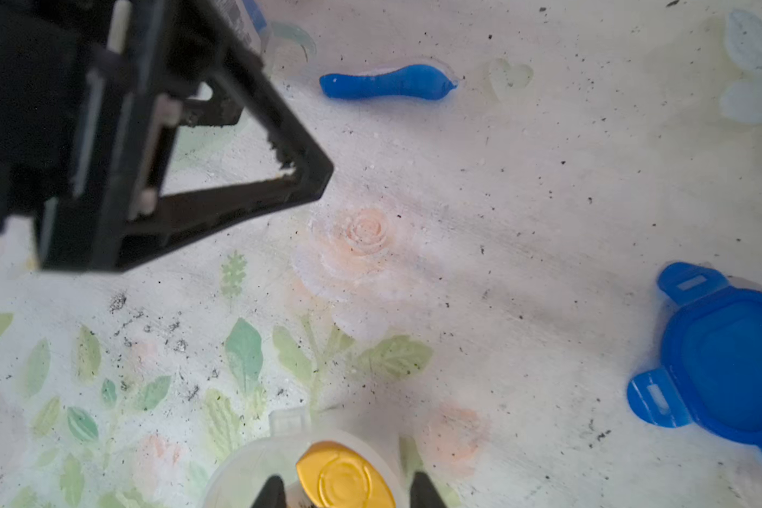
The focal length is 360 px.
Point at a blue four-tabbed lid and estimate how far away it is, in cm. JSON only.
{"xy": [745, 370], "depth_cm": 21.9}
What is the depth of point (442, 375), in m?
0.26
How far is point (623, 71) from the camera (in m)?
0.27
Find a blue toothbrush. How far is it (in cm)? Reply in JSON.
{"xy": [388, 82], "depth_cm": 28.8}
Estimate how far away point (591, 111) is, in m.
0.27
